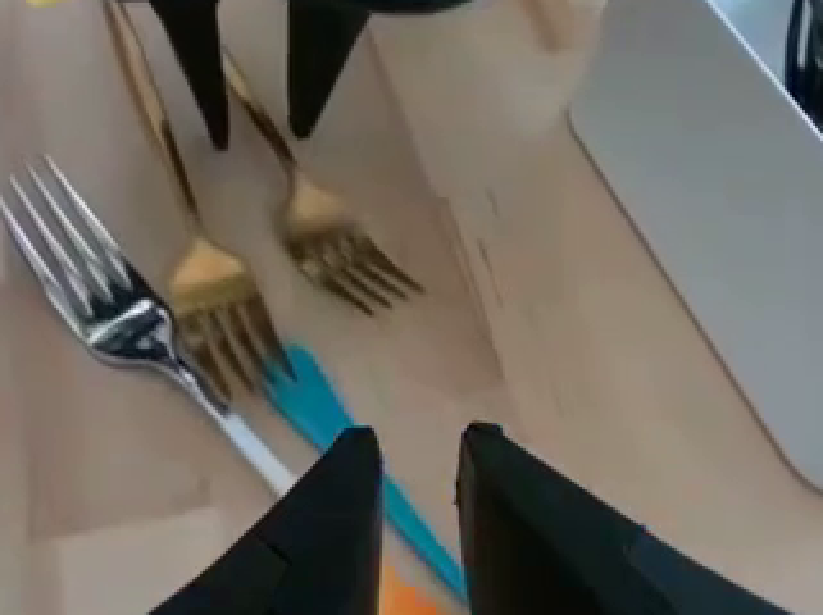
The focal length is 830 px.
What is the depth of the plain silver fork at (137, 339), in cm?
23.9
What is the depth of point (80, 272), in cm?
24.5
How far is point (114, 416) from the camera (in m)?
0.23
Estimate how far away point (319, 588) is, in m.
0.06
